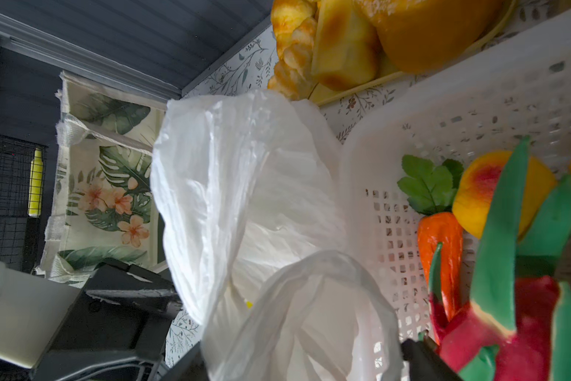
Sideways move to line up with the cream tote at (100,181), please. Give it in metres.
=> left 0.263 m
How much approach distance remains between the fingertips and the cream tote at (100,181)? Give it in metres.
=> 0.238 m
